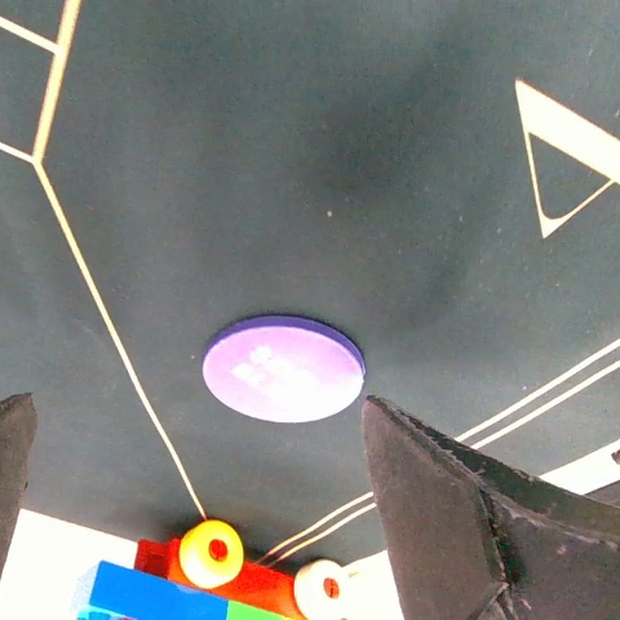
The real width of the yellow disc at pixel (x=209, y=549) is roughly 2.8 centimetres.
The yellow disc at pixel (x=209, y=549) appears at a camera distance of 25.1 centimetres.
